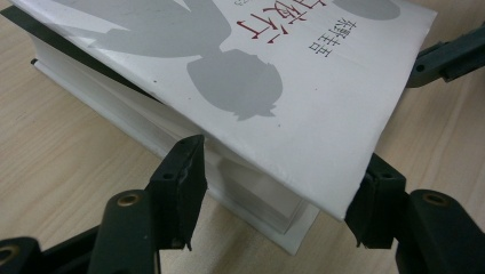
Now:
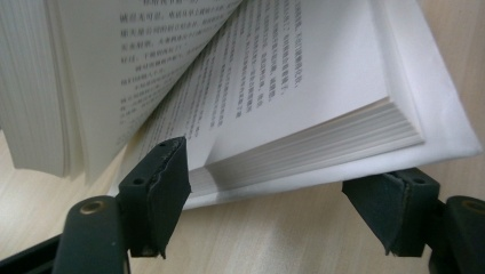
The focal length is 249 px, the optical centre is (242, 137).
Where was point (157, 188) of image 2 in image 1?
on the gripper
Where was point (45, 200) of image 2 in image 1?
out of view
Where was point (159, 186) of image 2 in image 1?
on the gripper
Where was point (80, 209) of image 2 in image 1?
on the gripper
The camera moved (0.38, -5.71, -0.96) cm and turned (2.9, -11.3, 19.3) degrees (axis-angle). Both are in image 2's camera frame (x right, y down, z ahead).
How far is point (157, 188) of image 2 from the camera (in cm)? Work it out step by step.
Same point in image 1: it moves with the camera, so can't triangulate
Estimated depth ≈ 6.9 cm
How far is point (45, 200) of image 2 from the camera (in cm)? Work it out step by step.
Same point in image 1: out of view, so can't triangulate
Estimated depth ≈ 24.6 cm
